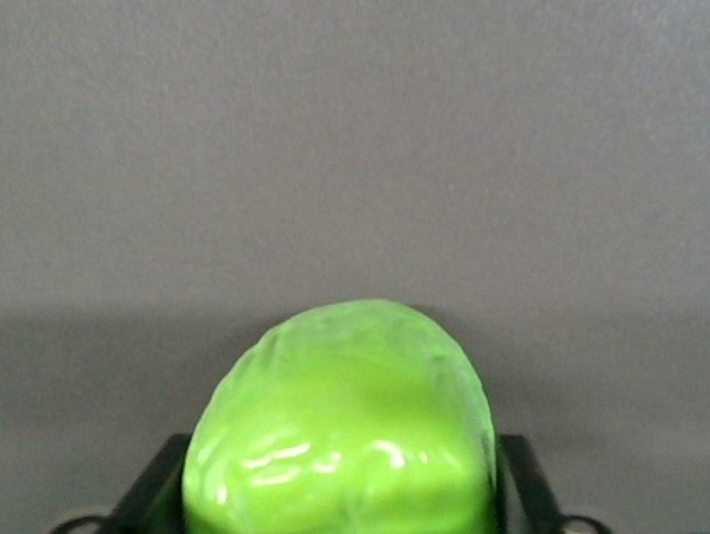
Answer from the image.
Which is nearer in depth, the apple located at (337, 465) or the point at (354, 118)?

The apple located at (337, 465), by the look of it.

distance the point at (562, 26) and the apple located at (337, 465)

About 12.3 cm apart.

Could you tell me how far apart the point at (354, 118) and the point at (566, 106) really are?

5.6 cm

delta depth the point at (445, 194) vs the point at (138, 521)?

That's about 5.2 cm.

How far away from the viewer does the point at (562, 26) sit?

16.5 cm from the camera.

